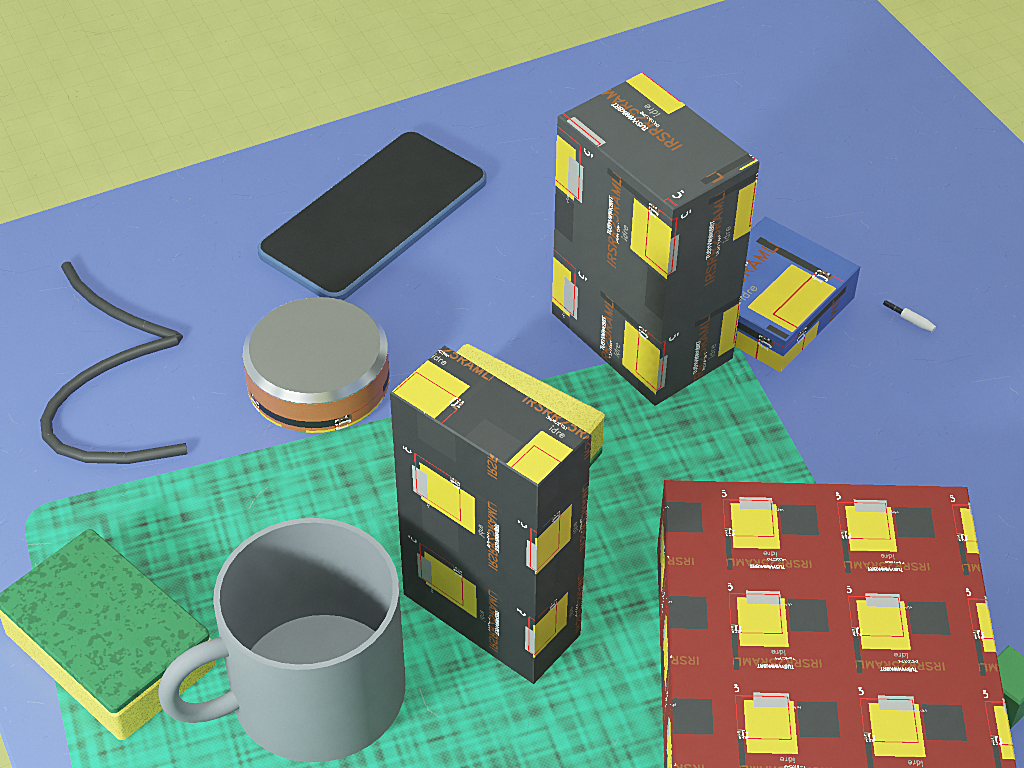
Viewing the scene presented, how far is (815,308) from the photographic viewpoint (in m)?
1.117

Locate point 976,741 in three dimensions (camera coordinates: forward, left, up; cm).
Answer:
(88.1, -22.0, -17.0)

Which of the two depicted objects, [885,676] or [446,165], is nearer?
[885,676]

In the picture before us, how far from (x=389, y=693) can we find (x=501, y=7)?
186.6 cm

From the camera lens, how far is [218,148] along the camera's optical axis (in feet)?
8.074

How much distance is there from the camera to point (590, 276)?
3.579ft

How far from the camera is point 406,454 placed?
2.996ft

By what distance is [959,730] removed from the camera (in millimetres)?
885

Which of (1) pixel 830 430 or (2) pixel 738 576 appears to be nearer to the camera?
(2) pixel 738 576

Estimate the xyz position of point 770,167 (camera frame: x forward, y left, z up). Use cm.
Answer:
(124.5, -17.3, 14.5)

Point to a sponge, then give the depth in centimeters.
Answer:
(101,630), 95.7 centimeters

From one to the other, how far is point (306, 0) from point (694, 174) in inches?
69.90

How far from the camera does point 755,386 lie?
1114mm

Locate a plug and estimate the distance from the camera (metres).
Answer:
(911, 317), 1.145 metres

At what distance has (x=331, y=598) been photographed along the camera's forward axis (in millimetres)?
986

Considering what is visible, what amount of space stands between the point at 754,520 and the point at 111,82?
1.789m

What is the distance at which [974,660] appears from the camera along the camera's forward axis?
911mm

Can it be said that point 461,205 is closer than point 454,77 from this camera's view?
Yes

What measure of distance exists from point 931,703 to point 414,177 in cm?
51.4
